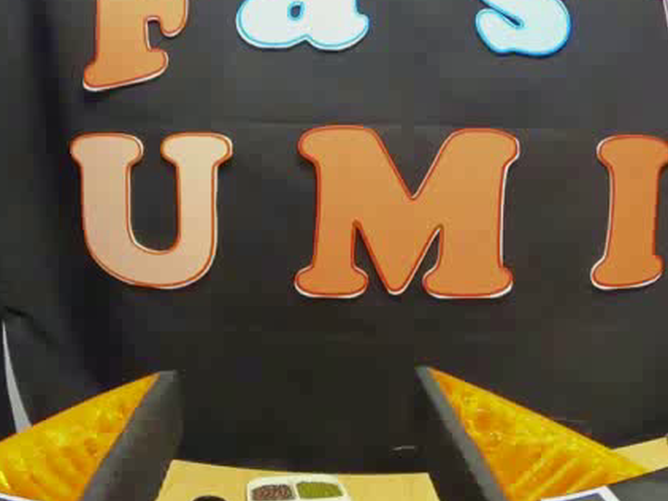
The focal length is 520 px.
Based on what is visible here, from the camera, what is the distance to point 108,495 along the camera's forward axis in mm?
85

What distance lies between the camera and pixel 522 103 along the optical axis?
0.785 meters

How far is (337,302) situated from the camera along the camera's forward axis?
2.891 feet

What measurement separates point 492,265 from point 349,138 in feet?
1.121

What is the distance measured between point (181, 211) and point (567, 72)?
0.754m

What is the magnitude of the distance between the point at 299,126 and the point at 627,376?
78.5cm

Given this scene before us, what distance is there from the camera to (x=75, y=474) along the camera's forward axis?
8.9 centimetres

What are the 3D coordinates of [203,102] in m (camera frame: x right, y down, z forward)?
(-0.238, -0.305, 0.869)

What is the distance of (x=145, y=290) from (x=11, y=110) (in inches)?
21.93

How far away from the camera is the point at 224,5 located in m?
0.843

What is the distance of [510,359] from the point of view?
2.754 feet

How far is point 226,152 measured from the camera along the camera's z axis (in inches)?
34.24

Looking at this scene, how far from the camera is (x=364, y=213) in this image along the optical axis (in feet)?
2.770

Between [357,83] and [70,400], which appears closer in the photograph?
[357,83]

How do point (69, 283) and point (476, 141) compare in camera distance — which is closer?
point (476, 141)

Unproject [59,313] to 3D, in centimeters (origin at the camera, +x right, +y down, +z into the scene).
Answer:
(-61.0, 18.3, 102.4)

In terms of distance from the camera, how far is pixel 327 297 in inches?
34.69

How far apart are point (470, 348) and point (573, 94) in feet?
1.720

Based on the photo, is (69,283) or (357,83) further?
(69,283)

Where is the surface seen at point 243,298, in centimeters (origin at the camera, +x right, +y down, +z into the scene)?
(-16.2, 10.3, 90.9)

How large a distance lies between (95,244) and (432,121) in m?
0.712
